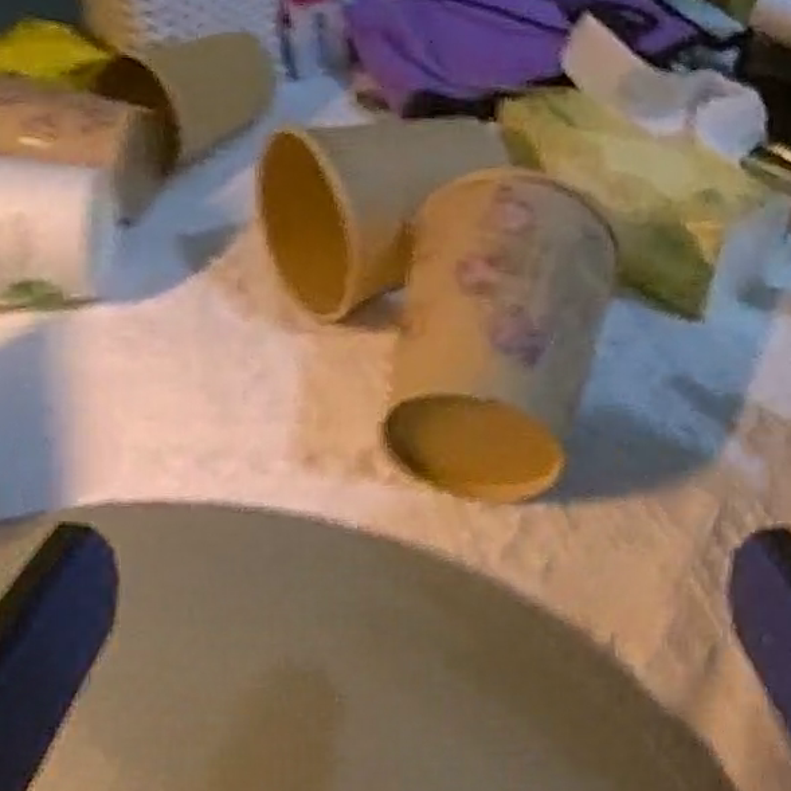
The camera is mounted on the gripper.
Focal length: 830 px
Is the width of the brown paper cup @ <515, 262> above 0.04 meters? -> yes
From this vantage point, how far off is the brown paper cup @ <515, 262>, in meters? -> around 0.237 meters
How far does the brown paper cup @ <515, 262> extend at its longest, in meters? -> around 0.103 meters
